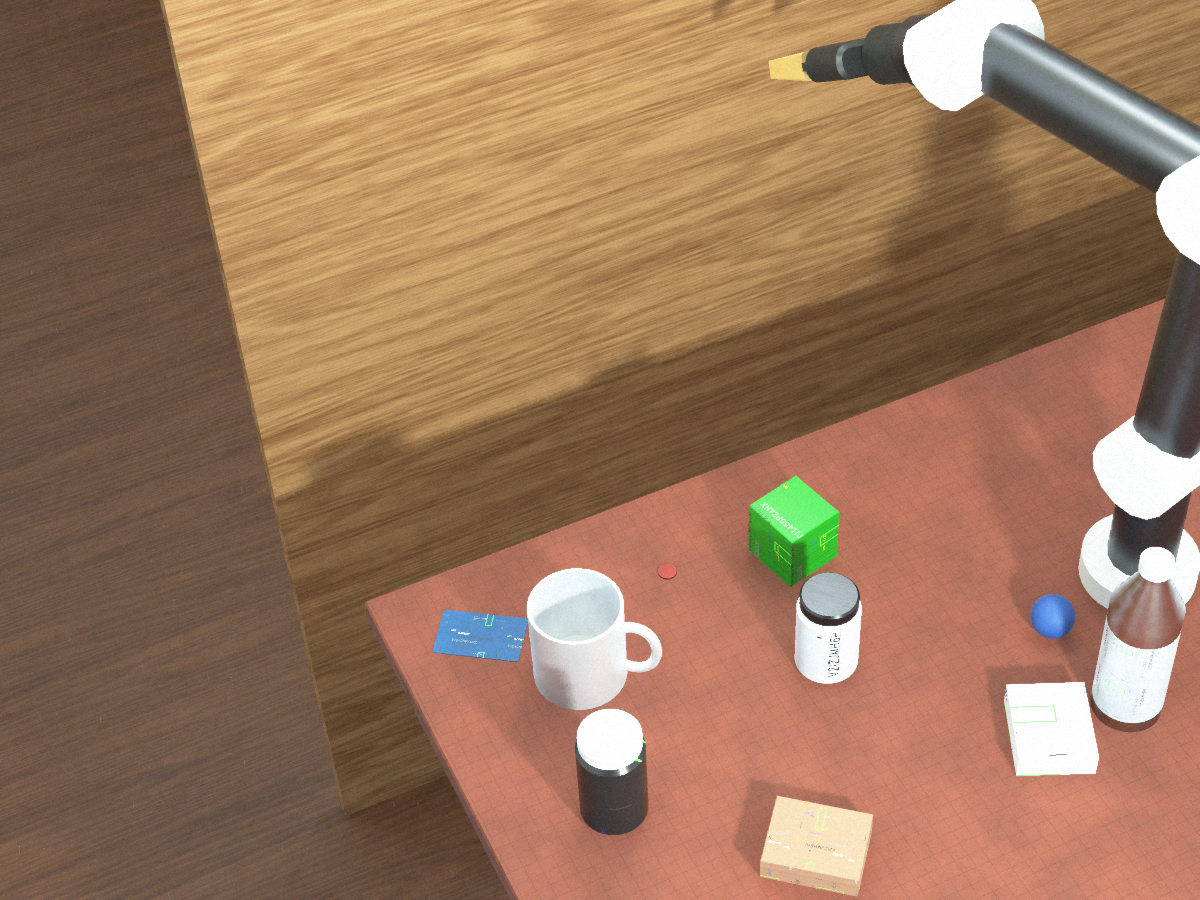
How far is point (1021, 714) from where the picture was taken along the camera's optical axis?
6.835 ft

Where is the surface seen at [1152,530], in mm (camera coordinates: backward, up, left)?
(-2124, -76, -524)

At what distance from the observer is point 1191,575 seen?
217.7 cm

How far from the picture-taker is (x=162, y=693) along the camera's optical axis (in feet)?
10.393

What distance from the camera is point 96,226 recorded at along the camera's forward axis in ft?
12.646

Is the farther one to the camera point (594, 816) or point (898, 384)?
point (898, 384)

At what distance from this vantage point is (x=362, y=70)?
219.0 cm

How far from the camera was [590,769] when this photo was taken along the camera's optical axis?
1.974 meters

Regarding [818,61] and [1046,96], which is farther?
[818,61]

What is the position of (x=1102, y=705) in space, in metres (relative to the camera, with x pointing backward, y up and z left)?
(-2.091, -0.238, -0.469)

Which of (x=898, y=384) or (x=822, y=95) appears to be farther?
(x=898, y=384)

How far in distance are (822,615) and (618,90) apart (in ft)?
2.057

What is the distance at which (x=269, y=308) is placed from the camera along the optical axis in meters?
2.345

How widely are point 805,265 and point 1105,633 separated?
2.525ft

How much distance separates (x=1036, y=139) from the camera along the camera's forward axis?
8.847 ft

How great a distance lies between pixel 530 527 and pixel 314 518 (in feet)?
1.000

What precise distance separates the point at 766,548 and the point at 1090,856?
1.452ft
